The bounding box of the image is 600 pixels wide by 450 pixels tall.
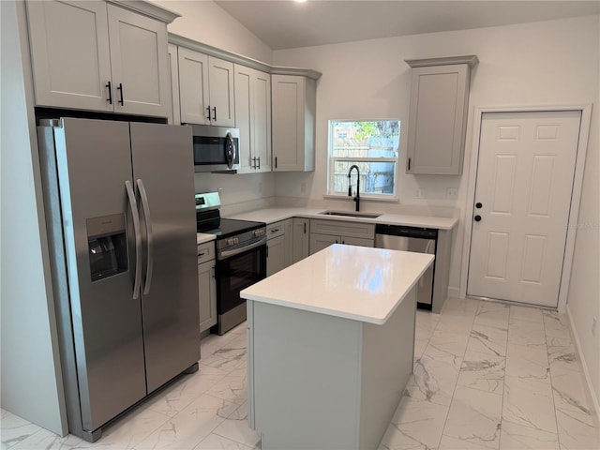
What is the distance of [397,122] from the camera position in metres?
4.52

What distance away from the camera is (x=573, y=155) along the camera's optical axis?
151 inches

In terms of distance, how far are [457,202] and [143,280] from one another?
129 inches

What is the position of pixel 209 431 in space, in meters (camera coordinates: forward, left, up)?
(2.32, 0.51, -1.17)

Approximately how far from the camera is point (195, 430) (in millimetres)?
2322

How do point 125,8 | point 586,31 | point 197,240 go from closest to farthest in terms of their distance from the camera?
point 125,8 → point 197,240 → point 586,31

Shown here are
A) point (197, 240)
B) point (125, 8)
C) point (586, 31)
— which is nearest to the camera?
point (125, 8)

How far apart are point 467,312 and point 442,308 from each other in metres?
0.23

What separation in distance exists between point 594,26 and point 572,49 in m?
0.22

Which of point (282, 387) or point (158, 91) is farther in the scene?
point (158, 91)

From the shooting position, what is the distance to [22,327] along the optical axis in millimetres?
2268

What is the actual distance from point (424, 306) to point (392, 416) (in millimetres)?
1888

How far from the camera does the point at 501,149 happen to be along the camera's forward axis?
4086mm

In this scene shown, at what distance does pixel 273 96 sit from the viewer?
4.46 metres

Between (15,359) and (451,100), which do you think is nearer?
(15,359)

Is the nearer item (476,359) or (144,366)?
(144,366)

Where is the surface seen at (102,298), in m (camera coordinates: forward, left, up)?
(2.17, 1.05, -0.39)

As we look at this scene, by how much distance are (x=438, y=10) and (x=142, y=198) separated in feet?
10.5

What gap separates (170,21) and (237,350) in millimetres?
2435

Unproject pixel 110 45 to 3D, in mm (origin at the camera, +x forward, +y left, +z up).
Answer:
(2285, 1064, 1006)

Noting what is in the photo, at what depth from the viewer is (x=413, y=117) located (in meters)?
4.08

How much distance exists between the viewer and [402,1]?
12.2 ft

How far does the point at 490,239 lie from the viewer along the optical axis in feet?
14.0
